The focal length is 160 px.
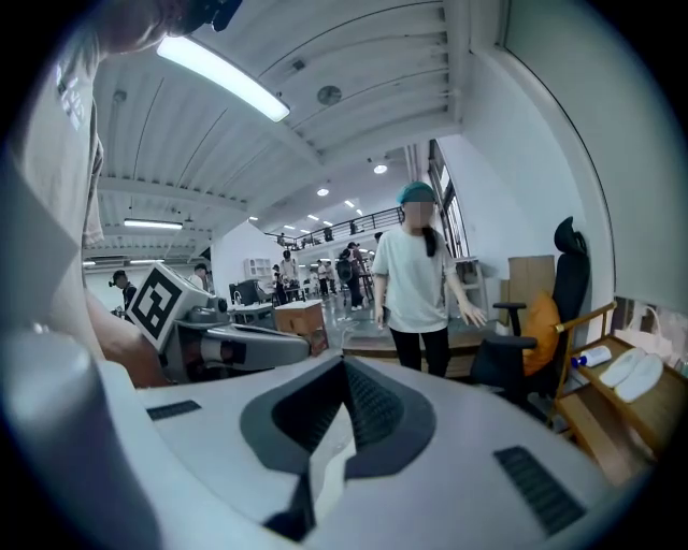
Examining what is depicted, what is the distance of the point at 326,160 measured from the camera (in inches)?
80.11

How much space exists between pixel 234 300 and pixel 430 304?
414.1 cm

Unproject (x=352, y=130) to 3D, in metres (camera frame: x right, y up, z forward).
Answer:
(0.055, 1.898, 1.684)

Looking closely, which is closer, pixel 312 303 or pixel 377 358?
pixel 377 358

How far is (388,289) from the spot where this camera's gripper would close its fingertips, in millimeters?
869

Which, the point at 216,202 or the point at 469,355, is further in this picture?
the point at 216,202

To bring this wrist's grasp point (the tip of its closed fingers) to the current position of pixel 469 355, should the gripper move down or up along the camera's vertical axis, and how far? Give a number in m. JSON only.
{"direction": "down", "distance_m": 0.724}

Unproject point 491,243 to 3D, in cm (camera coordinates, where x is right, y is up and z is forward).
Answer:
(173.6, 40.0, 155.5)

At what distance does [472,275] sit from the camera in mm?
1721

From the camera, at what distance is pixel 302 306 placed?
7.052ft

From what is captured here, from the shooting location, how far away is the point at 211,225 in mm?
3191

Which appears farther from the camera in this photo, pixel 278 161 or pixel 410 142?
pixel 278 161

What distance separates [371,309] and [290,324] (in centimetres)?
164.1

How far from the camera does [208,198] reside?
85.15 inches

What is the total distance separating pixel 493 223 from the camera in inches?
55.39

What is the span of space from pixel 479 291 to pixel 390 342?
48.33 inches

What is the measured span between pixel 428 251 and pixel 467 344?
122.3 centimetres

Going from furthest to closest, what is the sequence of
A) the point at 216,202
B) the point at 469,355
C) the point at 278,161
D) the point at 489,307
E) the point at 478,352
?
the point at 216,202
the point at 278,161
the point at 489,307
the point at 469,355
the point at 478,352

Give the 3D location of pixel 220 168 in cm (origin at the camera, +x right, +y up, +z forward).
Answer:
(-183.3, 156.8, 172.2)

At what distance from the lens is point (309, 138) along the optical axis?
1691mm

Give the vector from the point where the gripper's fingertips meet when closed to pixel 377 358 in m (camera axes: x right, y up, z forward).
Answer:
(0.347, -0.876, 1.600)

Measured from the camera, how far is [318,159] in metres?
2.008

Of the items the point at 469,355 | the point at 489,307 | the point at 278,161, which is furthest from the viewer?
the point at 278,161

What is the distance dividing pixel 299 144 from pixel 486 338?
2.748 metres

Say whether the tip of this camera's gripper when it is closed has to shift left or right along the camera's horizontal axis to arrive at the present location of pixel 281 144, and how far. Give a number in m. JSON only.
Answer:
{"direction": "left", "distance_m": 0.852}

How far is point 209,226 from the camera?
321.9 cm

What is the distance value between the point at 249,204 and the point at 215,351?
3.615m
